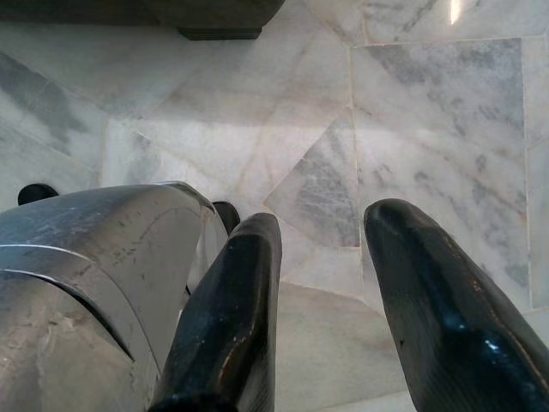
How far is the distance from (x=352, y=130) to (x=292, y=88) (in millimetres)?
133

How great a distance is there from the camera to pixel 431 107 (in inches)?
24.89

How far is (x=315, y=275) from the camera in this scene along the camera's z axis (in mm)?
629

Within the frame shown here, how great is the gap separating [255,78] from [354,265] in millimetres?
384

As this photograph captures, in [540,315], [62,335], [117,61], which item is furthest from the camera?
[540,315]

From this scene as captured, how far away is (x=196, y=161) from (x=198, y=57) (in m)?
0.184

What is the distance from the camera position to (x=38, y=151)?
609 millimetres

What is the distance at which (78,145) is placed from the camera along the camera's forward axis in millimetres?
610

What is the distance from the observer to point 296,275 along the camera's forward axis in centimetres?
62.8

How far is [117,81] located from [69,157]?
0.161 m

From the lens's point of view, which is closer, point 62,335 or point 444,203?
point 62,335

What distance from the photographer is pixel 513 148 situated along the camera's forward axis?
2.116ft

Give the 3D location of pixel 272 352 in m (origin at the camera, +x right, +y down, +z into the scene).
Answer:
(0.000, 0.027, 0.063)

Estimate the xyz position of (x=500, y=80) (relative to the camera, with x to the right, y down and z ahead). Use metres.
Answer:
(0.421, -0.226, 0.634)

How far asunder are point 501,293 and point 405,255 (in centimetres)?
1.8

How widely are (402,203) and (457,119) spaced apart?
2.117 ft

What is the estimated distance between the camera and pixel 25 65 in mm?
593

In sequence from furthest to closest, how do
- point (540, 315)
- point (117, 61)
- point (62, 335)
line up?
1. point (540, 315)
2. point (117, 61)
3. point (62, 335)

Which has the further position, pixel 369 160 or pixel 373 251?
pixel 369 160

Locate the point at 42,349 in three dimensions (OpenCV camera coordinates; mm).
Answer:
(-61, 39, 90)

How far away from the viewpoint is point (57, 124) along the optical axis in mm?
605

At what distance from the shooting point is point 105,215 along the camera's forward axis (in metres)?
0.133

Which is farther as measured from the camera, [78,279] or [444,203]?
[444,203]
